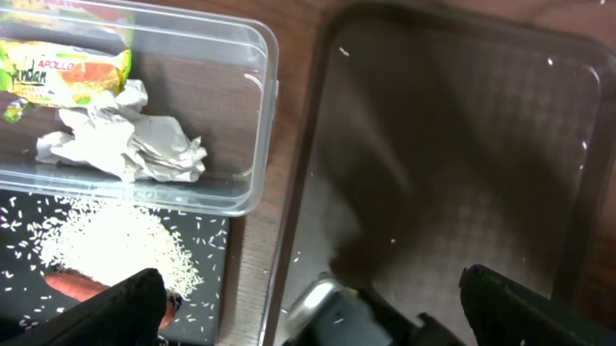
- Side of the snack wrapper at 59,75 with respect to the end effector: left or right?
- Left
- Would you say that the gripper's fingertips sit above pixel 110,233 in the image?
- No
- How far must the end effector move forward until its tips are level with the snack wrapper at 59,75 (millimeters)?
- 217 mm
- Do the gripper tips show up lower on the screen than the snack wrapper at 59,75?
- Yes
